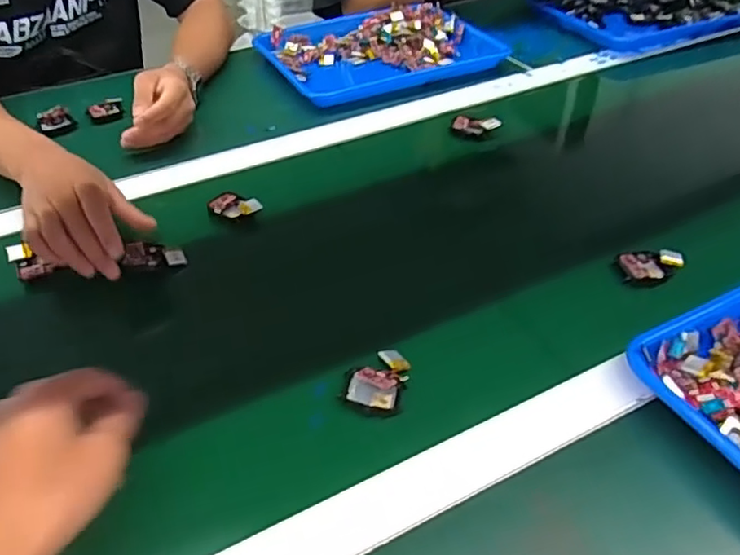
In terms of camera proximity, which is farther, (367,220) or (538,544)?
(367,220)

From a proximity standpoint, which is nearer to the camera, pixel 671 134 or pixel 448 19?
pixel 448 19

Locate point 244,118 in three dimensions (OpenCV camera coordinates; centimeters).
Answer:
(-17.1, -21.3, 77.9)

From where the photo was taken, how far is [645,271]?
22.29 inches

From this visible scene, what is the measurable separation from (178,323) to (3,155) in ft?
0.83

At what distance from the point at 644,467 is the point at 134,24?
3.083 ft

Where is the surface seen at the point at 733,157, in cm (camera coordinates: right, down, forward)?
(93.7, -31.4, 164.9)

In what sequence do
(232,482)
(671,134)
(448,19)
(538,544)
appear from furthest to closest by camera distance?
(671,134) > (448,19) > (232,482) > (538,544)

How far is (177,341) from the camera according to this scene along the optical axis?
0.66 metres

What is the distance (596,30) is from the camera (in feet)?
3.13

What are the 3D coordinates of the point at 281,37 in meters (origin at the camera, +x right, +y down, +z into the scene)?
(-0.140, -0.377, 0.913)

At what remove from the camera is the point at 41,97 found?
0.78 metres

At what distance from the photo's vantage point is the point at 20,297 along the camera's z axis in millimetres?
525

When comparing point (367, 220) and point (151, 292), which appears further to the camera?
point (367, 220)

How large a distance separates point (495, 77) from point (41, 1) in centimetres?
66.5

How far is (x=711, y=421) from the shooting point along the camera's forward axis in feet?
1.42

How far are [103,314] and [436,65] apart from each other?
0.58 metres

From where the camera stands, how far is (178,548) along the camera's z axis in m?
0.46

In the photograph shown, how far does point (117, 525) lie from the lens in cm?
44.2

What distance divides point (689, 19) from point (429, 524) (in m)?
0.94

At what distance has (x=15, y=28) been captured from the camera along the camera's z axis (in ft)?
2.58

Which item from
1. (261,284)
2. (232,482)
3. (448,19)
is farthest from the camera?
(448,19)

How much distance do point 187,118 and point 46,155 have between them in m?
0.19
